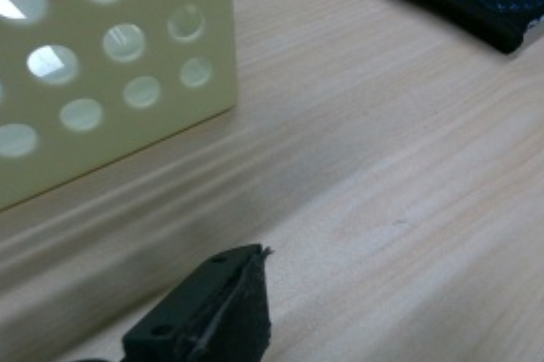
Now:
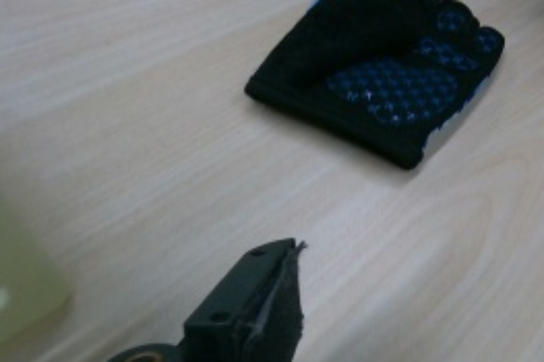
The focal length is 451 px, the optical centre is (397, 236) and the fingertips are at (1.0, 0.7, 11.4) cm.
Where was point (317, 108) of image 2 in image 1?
out of view
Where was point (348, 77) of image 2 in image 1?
out of view
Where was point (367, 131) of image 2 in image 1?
[475, 13]
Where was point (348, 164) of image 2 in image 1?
[455, 42]
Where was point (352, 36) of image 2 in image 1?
out of view
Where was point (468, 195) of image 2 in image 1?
out of view
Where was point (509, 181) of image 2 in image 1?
out of view
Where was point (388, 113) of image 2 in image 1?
[494, 1]
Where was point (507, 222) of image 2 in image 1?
out of view
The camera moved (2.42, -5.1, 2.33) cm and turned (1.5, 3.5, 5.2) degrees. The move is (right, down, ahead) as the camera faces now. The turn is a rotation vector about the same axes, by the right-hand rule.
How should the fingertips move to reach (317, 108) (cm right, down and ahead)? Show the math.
Same point in image 1: out of view, so can't triangulate
Estimated depth: about 16.8 cm
Right of the camera = (x - centre x) * depth / focal length = (317 - 397) * 16.8 / 451 = -3.0 cm
Down from the camera = (y - centre y) * depth / focal length = (108 - 236) * 16.8 / 451 = -4.8 cm
From the fingertips = (right, down, depth) - fingertips = (-3.0, -4.8, 16.8) - (1.0, 0.7, 11.4) = (-4.0, -5.5, 5.4) cm
If I closed now, would that point be between the fingertips? no
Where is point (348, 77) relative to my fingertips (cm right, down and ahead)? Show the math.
Same point in image 1: out of view, so can't triangulate
Estimated depth: about 17.7 cm
Right of the camera = (x - centre x) * depth / focal length = (348 - 397) * 17.7 / 451 = -1.9 cm
Down from the camera = (y - centre y) * depth / focal length = (77 - 236) * 17.7 / 451 = -6.2 cm
From the fingertips = (right, down, depth) - fingertips = (-1.9, -6.2, 17.7) - (1.0, 0.7, 11.4) = (-2.9, -6.9, 6.3) cm
If I closed now, would that point be between the fingertips? no
